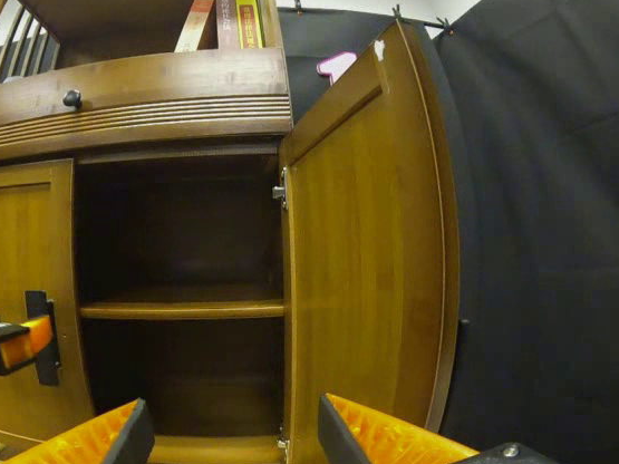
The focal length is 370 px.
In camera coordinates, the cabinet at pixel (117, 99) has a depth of 41 cm.
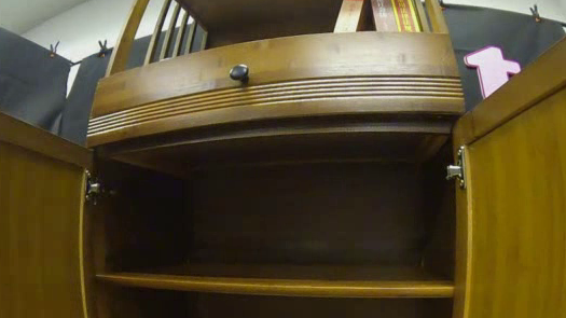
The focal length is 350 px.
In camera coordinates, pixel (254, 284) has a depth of 43 cm.
